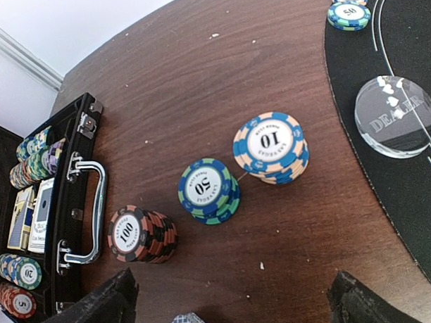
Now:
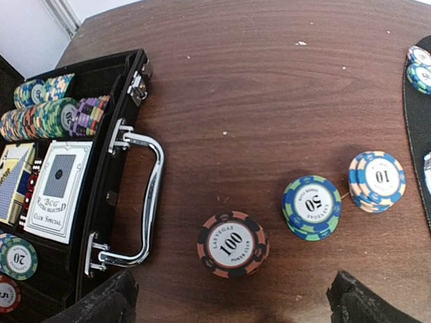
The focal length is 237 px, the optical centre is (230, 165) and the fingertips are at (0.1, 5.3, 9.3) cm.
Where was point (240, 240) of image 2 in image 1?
[131, 229]
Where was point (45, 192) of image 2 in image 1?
[37, 219]
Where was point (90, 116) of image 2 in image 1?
[55, 156]
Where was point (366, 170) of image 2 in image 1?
[248, 138]
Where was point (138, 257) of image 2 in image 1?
[90, 255]
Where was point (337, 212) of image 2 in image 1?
[226, 190]
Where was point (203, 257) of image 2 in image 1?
[111, 246]
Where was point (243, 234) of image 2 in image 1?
[133, 223]
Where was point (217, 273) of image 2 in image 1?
[119, 258]
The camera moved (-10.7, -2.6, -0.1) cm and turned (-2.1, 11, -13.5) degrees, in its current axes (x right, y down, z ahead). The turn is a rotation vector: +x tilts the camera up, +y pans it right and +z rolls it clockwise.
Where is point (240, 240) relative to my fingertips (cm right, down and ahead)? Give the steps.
In image 1: (131, 229)
Lens distortion: large, but it mostly cancels out here
Without the rotation = (131, 229) rotated by (2.1, -11, 13.5) degrees = (60, 193)
Parallax in x = 60 - 240 = -180 px
Pixels from centre = 60 - 230 = -170 px
Depth = (focal length * move right - pixels from centre * move ahead) / parallax = (237 * (-10.7) - (-170) * (-0.1)) / (-180) = (-2535.9 - 17) / (-180) = -2552.9 / (-180) = 14.2 cm
Right of the camera ~ 0.6 cm
Down from the camera ~ 4.7 cm
Offset = (right, down, depth) - fingertips = (0.6, 4.7, 14.2) - (0.1, 5.3, 9.3) = (0.5, -0.6, 4.9) cm
Between the fingers? no
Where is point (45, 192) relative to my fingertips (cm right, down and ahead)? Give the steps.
In image 1: (37, 219)
Lens distortion: too large to triangulate
Depth ~ 16.4 cm
Right of the camera ~ -16.3 cm
Down from the camera ~ 2.4 cm
Offset = (right, down, depth) - fingertips = (-16.3, 2.4, 16.4) - (0.1, 5.3, 9.3) = (-16.4, -2.9, 7.1) cm
Between the fingers? no
